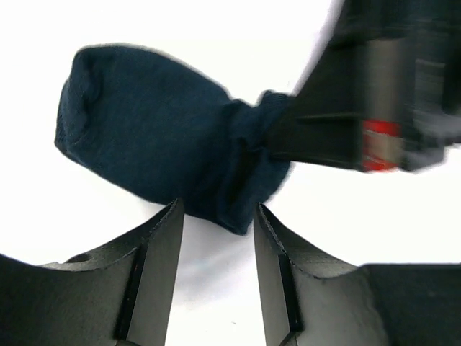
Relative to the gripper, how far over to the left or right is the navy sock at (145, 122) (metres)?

left: 0.043 m

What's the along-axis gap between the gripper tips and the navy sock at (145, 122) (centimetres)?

4.5 cm

